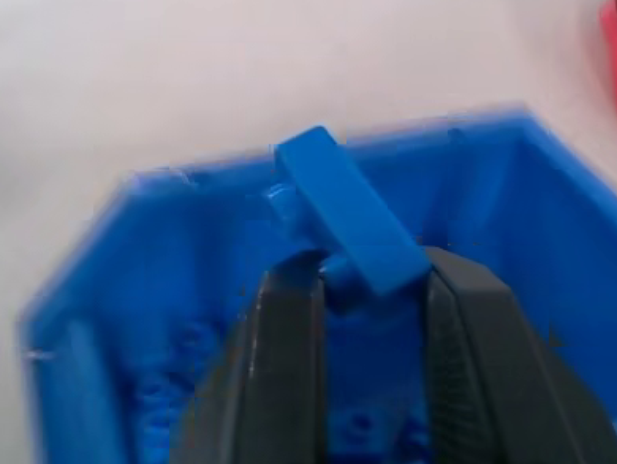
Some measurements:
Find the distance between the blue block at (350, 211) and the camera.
95 mm

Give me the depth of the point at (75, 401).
165 mm

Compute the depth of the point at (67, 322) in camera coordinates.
181 mm

